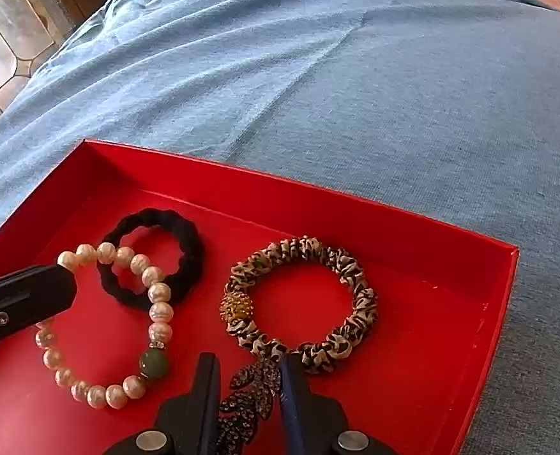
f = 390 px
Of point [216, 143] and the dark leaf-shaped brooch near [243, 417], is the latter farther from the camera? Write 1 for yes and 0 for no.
0

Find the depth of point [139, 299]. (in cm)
Approximately 16.3 centimetres.

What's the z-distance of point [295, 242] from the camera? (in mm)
About 160 millimetres from the camera.

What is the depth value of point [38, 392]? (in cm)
Depth: 14.6 centimetres.

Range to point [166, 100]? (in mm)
Around 287 millimetres.

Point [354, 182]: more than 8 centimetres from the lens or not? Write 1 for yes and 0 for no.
1

